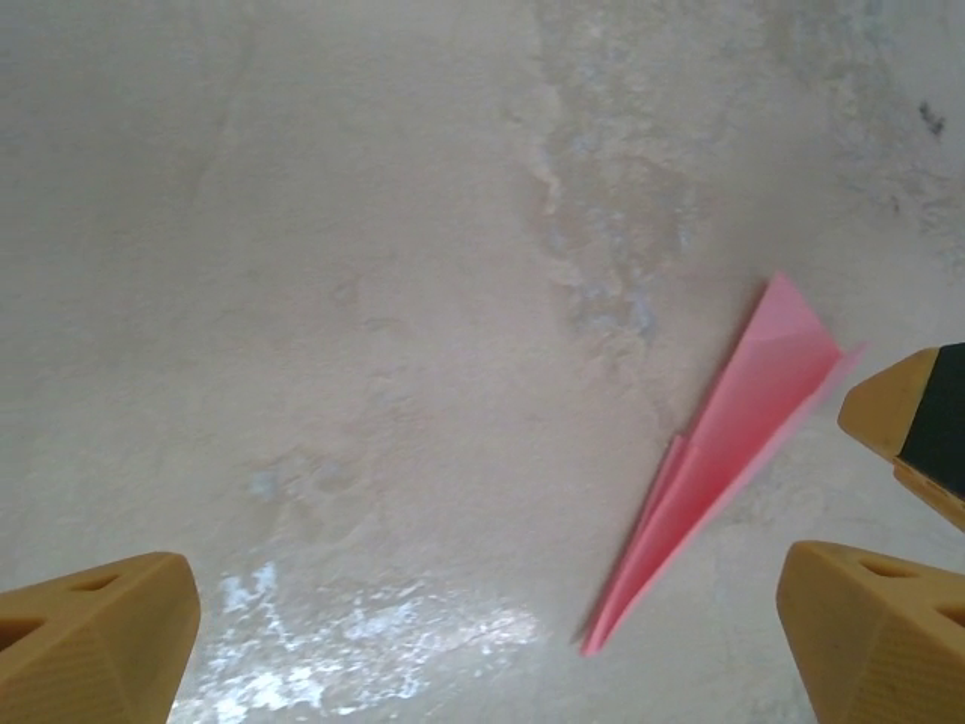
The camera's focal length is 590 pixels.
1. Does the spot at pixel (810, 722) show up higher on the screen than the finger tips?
No.
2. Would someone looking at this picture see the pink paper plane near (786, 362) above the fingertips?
Yes.
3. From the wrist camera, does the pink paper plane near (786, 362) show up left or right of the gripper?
Right.
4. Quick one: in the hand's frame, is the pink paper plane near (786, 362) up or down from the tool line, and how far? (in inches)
Down 2.3 inches.
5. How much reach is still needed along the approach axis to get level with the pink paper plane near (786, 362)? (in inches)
About 7.6 inches.
